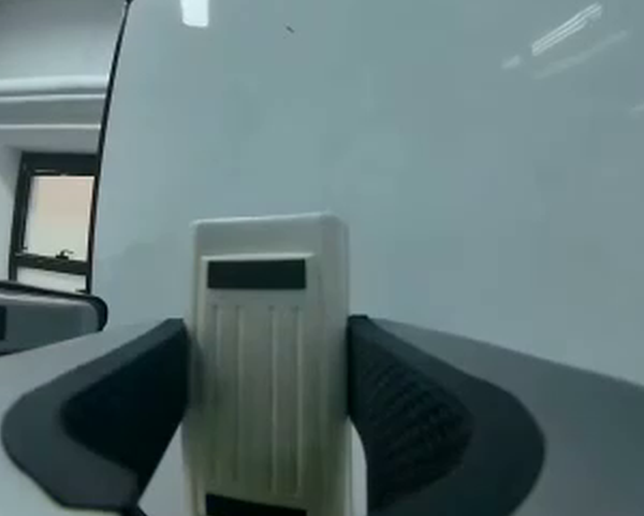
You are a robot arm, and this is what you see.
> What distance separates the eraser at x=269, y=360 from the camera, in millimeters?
95 millimetres
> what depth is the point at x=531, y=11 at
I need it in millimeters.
152 millimetres
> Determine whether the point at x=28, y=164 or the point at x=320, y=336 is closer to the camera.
the point at x=320, y=336
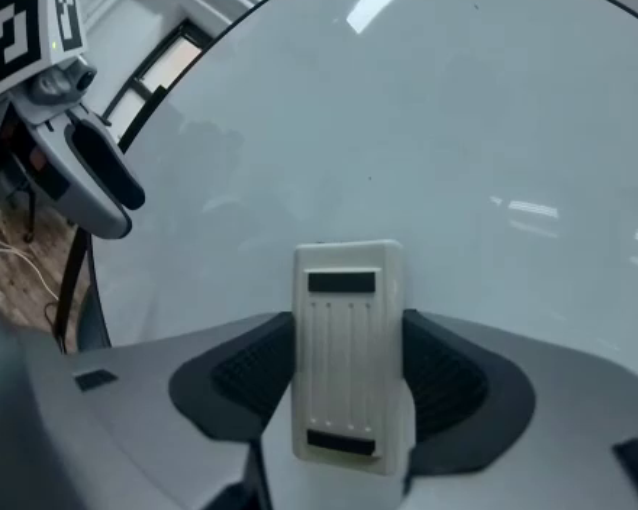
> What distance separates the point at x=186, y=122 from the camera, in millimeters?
252 millimetres
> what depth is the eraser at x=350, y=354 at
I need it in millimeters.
95 millimetres
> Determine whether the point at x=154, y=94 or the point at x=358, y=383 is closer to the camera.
the point at x=358, y=383
